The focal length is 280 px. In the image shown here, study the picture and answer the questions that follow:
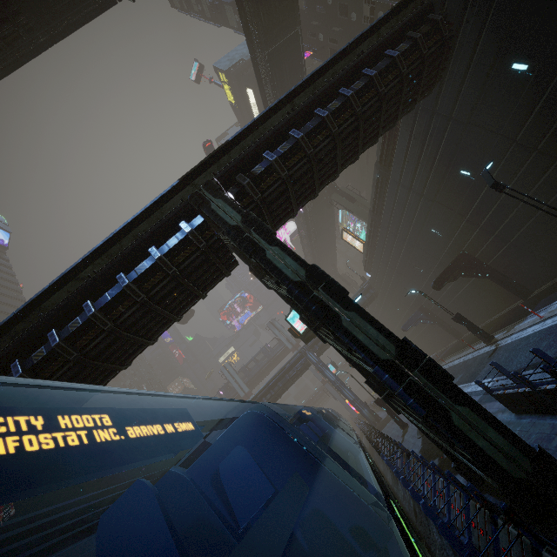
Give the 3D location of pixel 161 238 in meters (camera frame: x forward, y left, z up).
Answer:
(9.62, 4.05, 1.37)

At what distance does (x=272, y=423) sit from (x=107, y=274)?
7615 mm

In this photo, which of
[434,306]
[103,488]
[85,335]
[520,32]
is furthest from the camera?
[103,488]

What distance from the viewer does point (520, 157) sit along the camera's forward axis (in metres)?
13.4

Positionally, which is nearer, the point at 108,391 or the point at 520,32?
the point at 520,32

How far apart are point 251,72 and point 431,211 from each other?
42.5 meters

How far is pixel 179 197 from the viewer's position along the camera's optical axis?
10.0m

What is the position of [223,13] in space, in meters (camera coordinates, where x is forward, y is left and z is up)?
(37.19, 7.38, 35.39)

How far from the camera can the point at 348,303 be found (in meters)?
7.27

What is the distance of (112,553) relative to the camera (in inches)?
64.6

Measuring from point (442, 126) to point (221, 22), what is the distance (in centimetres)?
3983

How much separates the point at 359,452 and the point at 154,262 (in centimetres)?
1067

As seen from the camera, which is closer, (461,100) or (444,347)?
(461,100)

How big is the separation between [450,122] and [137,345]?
60.6 ft

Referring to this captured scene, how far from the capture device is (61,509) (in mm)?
37000

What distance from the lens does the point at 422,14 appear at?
11.6 metres

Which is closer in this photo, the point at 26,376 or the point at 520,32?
the point at 26,376

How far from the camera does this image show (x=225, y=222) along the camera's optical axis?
9281 mm

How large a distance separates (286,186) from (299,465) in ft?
29.8

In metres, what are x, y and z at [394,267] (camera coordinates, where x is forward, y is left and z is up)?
(30.06, -12.54, 1.17)

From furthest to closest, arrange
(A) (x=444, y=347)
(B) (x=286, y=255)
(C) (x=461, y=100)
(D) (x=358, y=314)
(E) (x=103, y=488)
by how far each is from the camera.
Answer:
(E) (x=103, y=488)
(A) (x=444, y=347)
(C) (x=461, y=100)
(B) (x=286, y=255)
(D) (x=358, y=314)

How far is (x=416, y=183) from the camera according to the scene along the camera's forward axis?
63.7 ft

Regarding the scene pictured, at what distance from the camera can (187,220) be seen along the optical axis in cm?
986
